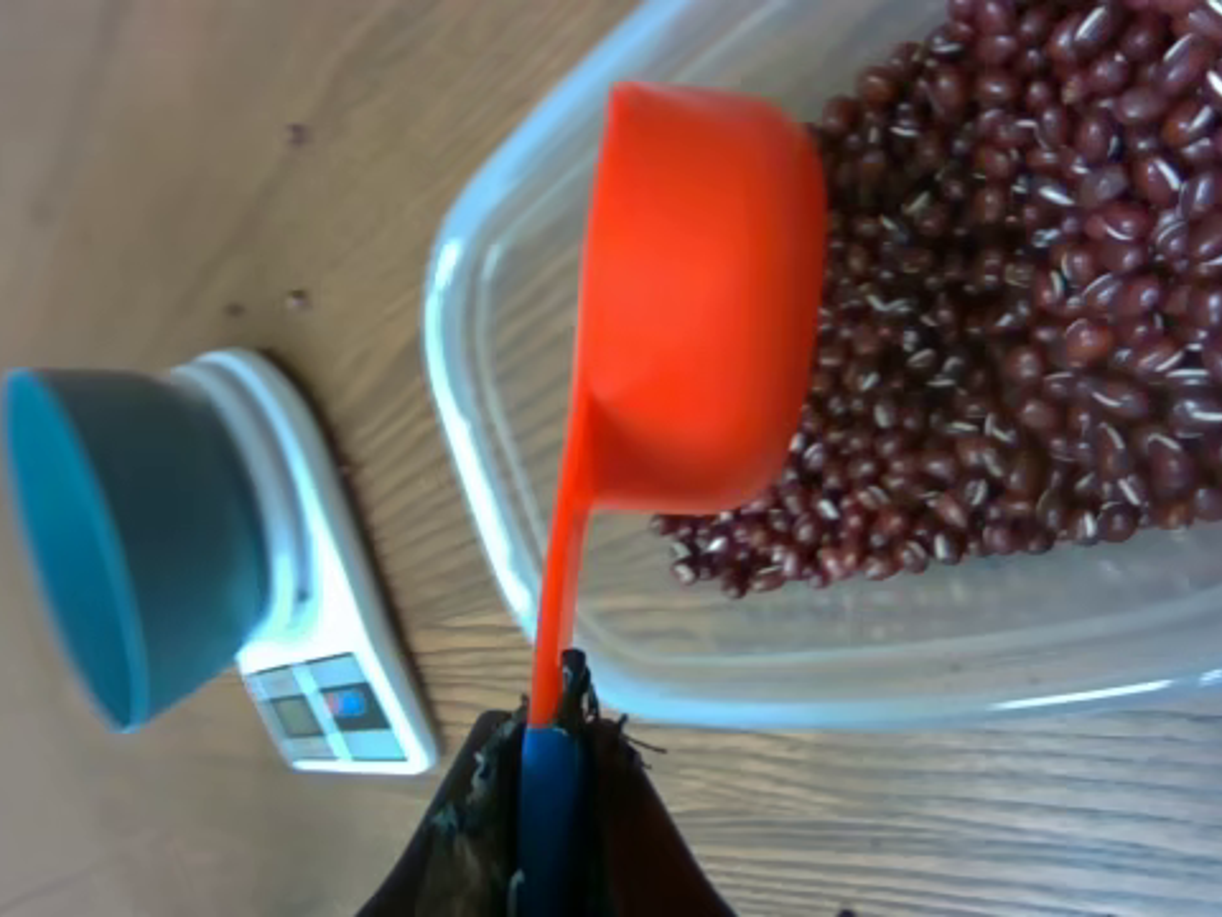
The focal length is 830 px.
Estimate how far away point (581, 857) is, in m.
0.070
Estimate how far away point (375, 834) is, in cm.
44.3
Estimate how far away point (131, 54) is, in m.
0.456
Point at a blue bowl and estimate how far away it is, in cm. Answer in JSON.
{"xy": [133, 497], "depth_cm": 31.0}
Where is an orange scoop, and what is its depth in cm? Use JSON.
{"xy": [706, 250], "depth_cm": 9.9}
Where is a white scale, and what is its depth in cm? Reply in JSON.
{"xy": [319, 658], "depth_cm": 39.3}
